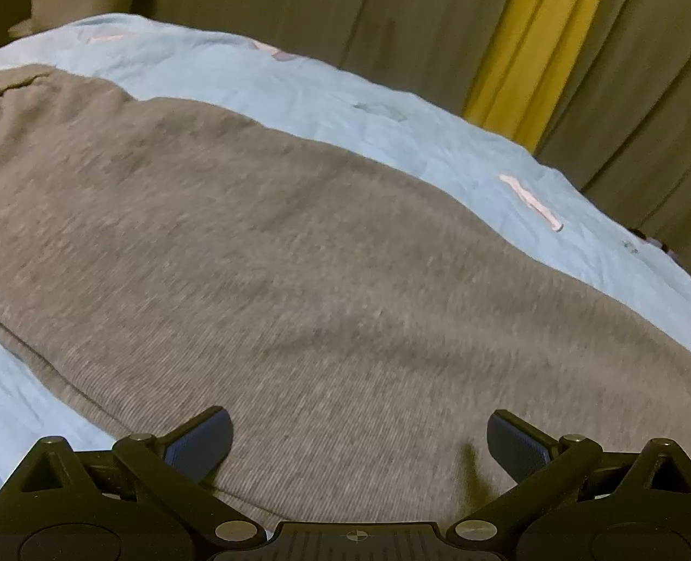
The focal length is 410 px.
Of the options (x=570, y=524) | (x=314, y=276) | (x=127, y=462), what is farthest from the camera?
(x=314, y=276)

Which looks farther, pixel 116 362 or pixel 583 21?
pixel 583 21

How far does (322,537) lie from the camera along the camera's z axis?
0.055 m

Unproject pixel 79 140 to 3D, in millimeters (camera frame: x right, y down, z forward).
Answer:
(-164, -91, 198)

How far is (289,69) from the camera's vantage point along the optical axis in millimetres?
450

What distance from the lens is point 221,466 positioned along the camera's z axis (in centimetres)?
12.7

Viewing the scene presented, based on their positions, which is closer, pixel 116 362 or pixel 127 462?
pixel 127 462

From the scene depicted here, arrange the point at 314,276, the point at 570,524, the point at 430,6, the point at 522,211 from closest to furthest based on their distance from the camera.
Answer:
the point at 570,524 < the point at 314,276 < the point at 522,211 < the point at 430,6

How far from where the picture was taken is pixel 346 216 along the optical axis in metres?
0.232

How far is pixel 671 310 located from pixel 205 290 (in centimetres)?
48.4

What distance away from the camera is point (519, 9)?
77.3cm

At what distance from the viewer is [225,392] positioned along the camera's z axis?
14.8 centimetres

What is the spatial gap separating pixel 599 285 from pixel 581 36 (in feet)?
2.677

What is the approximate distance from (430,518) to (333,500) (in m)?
0.040

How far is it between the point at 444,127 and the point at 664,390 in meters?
0.377

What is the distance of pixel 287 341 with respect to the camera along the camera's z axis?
0.561ft

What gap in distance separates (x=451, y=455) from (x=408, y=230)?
135mm

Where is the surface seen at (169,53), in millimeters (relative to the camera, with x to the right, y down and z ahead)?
(-212, -279, 394)

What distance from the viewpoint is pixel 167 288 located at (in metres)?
0.169

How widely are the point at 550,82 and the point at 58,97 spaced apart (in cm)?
103.5

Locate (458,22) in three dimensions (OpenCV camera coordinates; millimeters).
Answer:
(290, -690, 870)

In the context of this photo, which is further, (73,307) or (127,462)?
(73,307)

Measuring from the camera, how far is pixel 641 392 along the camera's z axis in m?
0.217
